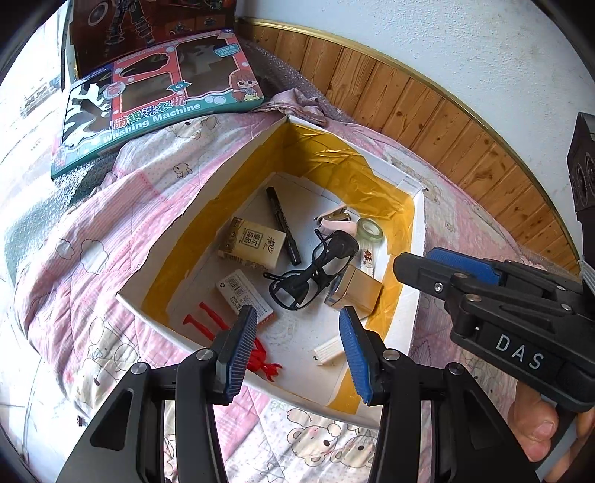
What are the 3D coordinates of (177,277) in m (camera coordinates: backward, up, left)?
(-0.225, -0.028, 0.131)

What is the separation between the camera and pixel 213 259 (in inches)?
11.07

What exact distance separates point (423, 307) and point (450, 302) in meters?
0.280

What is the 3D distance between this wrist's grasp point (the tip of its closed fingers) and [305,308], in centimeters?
16.2

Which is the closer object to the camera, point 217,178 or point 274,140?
point 217,178

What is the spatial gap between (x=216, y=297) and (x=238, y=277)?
0.037 m

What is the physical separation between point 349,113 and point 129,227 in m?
0.594

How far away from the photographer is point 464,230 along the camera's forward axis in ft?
1.533

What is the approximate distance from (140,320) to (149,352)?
0.136 feet

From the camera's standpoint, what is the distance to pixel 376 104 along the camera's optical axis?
0.487 metres

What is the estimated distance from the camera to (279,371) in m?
0.241

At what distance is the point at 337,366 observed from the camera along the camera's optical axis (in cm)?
25.9

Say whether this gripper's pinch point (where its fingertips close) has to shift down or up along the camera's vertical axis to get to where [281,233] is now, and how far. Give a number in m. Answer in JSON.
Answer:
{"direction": "up", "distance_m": 0.059}

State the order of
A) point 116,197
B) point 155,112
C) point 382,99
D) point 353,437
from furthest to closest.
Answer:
point 382,99, point 155,112, point 116,197, point 353,437

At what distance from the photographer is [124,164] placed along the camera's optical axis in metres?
0.305

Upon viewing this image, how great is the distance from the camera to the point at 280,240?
0.299 metres

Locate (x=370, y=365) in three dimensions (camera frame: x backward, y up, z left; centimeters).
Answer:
(-7.1, -4.0, -2.6)

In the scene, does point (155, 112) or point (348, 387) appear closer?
point (348, 387)

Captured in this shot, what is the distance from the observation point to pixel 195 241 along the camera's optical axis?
22.9 centimetres

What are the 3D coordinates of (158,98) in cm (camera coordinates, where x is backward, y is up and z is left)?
(-32.3, 31.4, 28.3)

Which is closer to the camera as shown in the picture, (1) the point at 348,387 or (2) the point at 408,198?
(1) the point at 348,387

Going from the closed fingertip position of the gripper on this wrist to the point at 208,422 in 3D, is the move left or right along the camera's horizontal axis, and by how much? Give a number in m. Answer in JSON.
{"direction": "left", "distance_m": 0.024}

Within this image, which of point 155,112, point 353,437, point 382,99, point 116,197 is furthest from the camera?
point 382,99

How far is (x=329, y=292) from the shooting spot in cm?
29.6

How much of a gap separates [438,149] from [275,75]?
1.632 ft

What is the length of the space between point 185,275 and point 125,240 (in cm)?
13.3

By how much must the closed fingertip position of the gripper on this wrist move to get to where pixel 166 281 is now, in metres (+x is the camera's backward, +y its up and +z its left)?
(-0.072, 0.005, 0.131)
